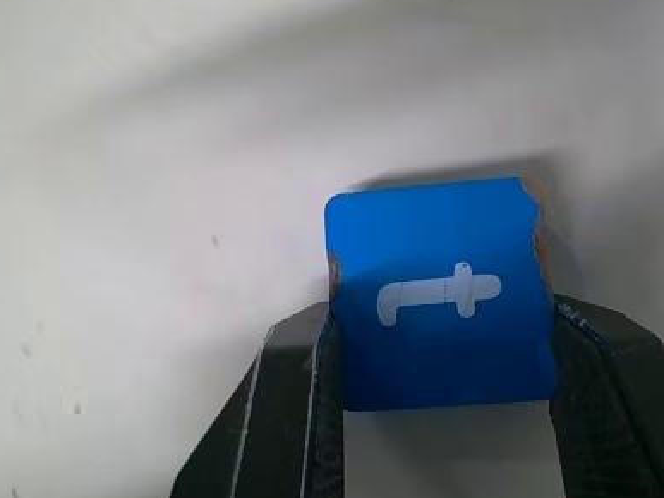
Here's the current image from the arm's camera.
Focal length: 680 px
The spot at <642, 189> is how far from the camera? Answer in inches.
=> 4.2
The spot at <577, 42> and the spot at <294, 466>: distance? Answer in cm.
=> 8.5
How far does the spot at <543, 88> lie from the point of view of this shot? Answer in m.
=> 0.111
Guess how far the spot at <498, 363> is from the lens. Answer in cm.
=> 8.8
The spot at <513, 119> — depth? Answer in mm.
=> 111
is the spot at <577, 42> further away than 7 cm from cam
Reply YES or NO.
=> YES.
